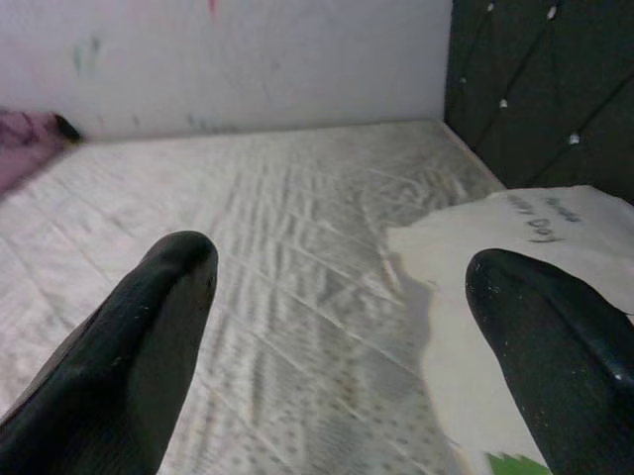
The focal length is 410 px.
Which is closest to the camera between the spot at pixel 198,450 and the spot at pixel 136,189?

the spot at pixel 198,450

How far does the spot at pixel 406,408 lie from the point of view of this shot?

47.7 cm

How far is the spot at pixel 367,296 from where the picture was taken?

64.4 cm

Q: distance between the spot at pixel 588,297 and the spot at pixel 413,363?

49.2 cm

